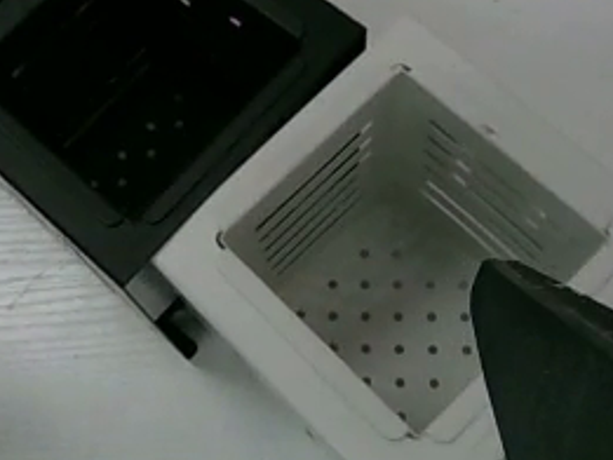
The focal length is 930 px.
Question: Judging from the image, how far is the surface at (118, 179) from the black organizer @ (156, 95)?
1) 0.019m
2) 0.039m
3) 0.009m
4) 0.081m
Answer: 2

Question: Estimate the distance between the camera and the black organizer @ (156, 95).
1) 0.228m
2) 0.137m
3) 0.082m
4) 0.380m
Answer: 4

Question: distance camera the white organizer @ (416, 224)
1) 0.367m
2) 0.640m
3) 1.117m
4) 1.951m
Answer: 1

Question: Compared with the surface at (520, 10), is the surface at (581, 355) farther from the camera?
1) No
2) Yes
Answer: 1

